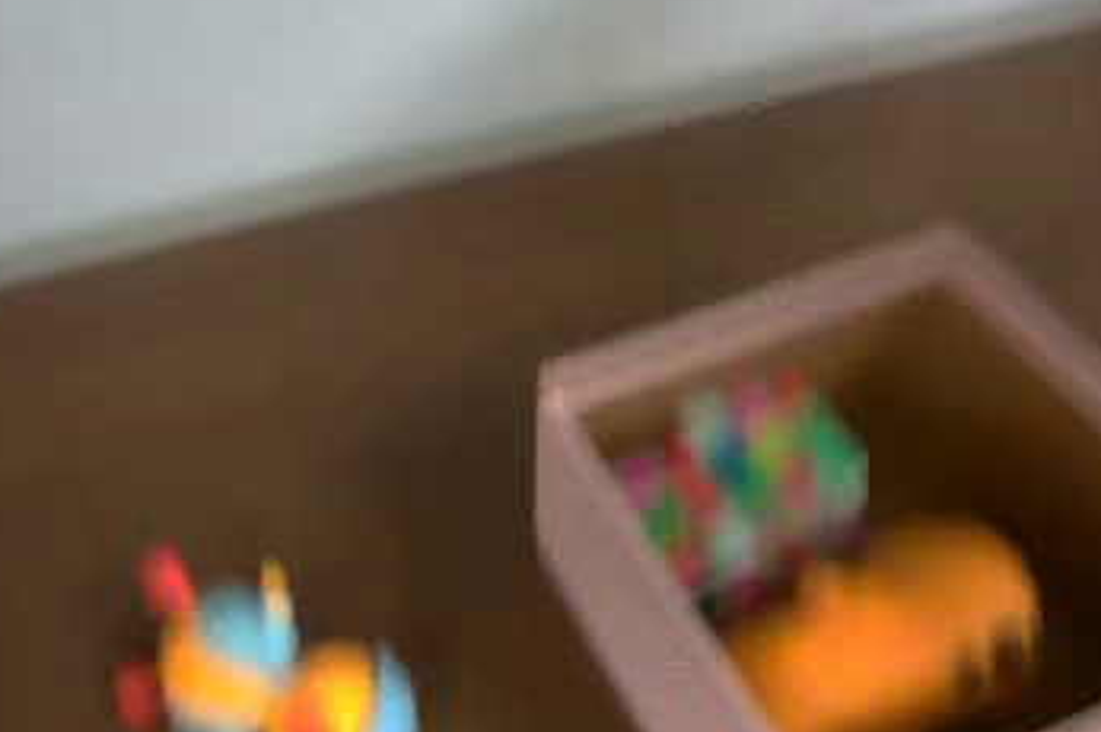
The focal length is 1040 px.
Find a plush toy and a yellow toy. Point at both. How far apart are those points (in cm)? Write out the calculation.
Plush toy: pixel (345, 724), depth ~ 35.9 cm
Yellow toy: pixel (876, 657), depth ~ 34.7 cm
Offset in the image plane ~ 18.2 cm
Depth offset = 35.9 - 34.7 = 1.2 cm
Total distance = sqrt(offset in the image plane**2 + depth offset**2) = sqrt(18.2**2 + 1.2**2) = 18.2 cm
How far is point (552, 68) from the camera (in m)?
0.607
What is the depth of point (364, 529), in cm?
46.4
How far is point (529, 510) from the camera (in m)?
0.467
